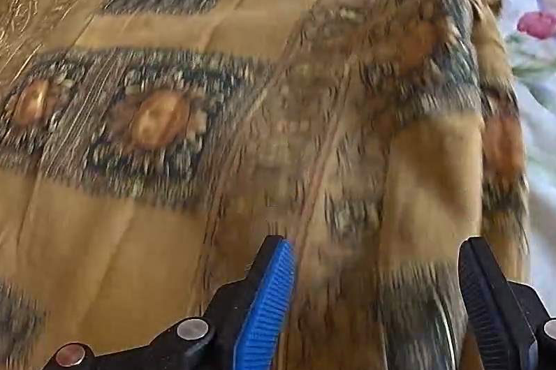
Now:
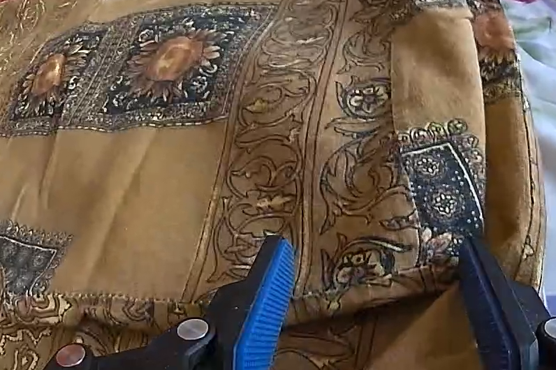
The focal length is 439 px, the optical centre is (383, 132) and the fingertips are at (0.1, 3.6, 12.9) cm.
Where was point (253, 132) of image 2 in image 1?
[233, 237]
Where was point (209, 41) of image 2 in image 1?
[197, 106]
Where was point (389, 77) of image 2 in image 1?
[383, 196]
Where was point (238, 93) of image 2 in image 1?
[222, 183]
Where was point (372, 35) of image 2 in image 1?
[371, 134]
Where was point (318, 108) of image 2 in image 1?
[304, 224]
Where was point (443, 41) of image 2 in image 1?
[447, 163]
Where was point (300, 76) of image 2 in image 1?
[288, 178]
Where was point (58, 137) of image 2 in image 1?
[37, 183]
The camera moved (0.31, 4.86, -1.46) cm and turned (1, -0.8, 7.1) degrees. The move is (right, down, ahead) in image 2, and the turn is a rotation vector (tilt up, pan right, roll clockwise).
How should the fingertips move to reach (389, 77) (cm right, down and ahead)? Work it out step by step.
Match in image 1: (383, 196)
Lens distortion: small
Without the rotation = (383, 196) rotated by (-1, 0.8, -7.1) degrees = (398, 203)
Parallax in y = 203 - 77 = 126 px
Pixels from centre = 203 - 132 = 71 px
Depth = (focal length × move down - pixels from centre × move ahead) / parallax = (439 × 4.86 - 71 × (-1.46)) / 126 = (2133.54 - (-103.66)) / 126 = 2237.2 / 126 = 17.8 cm
Right of the camera = (x - centre x) × depth / focal length = (389 - 383) × 17.8 / 439 = 0.2 cm
Down from the camera = (y - centre y) × depth / focal length = (77 - 132) × 17.8 / 439 = -2.2 cm
From the fingertips = (right, down, depth) - fingertips = (0.2, -2.2, 17.8) - (0.1, 3.6, 12.9) = (0.1, -5.8, 4.9) cm
Would the fingertips close on that exact spot? no
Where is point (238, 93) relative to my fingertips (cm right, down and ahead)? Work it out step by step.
Match in image 1: (222, 183)
Lens distortion: small
Without the rotation = (222, 183) rotated by (-1, 0.8, -7.1) degrees = (236, 210)
Parallax in y = 210 - 93 = 117 px
Pixels from centre = 210 - 132 = 78 px
Depth = (focal length × move down - pixels from centre × move ahead) / parallax = (439 × 4.86 - 78 × (-1.46)) / 117 = (2133.54 - (-113.88)) / 117 = 2247.42 / 117 = 19.2 cm
Right of the camera ≈ -6.6 cm
Down from the camera ≈ -1.8 cm
From the fingertips = (right, down, depth) - fingertips = (-6.6, -1.8, 19.2) - (0.1, 3.6, 12.9) = (-6.7, -5.4, 6.3) cm
Would the fingertips close on that exact spot? no
